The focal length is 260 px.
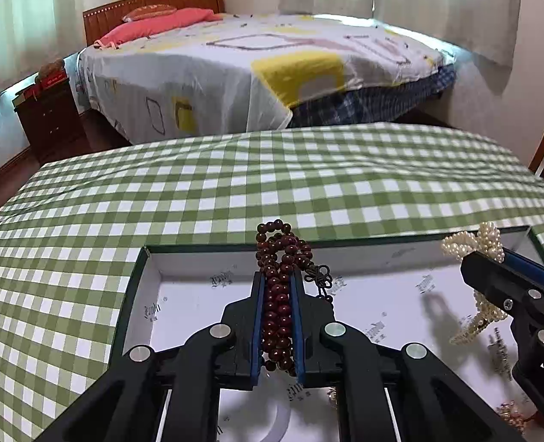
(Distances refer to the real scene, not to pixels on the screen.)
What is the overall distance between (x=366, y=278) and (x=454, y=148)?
321mm

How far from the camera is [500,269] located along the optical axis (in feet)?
0.277

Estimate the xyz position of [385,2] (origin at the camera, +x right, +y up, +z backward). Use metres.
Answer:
(0.666, 1.295, -1.041)

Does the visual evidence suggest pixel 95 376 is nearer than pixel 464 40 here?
Yes

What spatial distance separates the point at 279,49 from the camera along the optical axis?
1.425 ft

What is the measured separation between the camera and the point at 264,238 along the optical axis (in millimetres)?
137

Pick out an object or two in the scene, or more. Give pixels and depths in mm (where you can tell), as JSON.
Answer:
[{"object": "pearl strand", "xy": [485, 240]}, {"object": "white bangle", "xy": [270, 437]}, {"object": "open white-lined box", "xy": [138, 292], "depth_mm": 143}, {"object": "green-check counter", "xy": [103, 202], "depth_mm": 237}, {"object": "dark red bead string", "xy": [279, 296]}]

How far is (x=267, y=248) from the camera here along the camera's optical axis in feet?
0.425

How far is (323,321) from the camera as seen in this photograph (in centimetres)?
8.7

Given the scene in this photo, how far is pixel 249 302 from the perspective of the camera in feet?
0.320

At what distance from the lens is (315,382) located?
0.066m

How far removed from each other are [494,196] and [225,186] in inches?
12.01

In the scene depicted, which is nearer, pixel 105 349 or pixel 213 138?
pixel 105 349

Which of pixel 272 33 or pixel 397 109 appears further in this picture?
pixel 397 109

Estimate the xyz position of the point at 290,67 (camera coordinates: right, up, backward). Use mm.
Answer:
(28, 249, -373)

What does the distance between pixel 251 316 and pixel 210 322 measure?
3.14 inches

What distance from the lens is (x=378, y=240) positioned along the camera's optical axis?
162 mm

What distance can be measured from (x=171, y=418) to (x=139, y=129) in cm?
93.9
